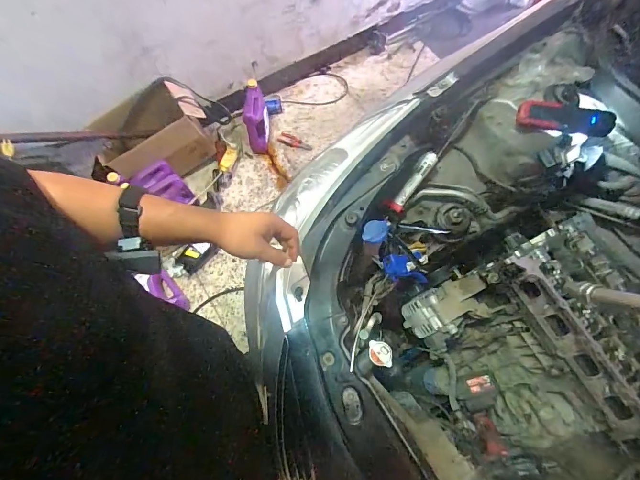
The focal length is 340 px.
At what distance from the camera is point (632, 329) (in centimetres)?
71.8

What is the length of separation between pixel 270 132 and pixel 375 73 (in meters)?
0.725

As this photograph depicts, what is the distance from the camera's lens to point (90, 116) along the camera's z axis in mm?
1587

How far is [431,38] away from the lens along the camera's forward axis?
7.304ft

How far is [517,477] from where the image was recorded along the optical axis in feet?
2.570

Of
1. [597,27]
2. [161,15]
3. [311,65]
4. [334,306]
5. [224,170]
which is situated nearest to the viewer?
[334,306]

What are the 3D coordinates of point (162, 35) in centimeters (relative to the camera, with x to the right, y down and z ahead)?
(-67.4, -87.9, 144.2)

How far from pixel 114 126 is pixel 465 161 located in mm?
1602

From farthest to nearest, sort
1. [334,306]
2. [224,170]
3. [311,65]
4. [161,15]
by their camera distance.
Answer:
[311,65]
[224,170]
[161,15]
[334,306]

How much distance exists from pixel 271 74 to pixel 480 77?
1377 millimetres

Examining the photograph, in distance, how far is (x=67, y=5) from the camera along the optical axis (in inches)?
51.18

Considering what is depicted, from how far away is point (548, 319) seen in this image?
0.771 m

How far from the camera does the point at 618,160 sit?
85.4cm

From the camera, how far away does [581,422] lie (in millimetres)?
798

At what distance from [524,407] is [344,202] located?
0.666m

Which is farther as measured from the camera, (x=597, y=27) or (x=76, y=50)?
(x=76, y=50)

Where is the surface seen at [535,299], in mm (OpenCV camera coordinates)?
(501, 138, 779)

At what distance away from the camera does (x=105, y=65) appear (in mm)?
1461

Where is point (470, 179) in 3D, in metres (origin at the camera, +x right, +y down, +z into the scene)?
(0.384, -0.154, 0.856)

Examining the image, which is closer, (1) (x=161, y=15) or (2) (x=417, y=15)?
(1) (x=161, y=15)

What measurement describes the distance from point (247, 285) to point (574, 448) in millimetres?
906

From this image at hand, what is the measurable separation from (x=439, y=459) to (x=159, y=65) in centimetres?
177.9
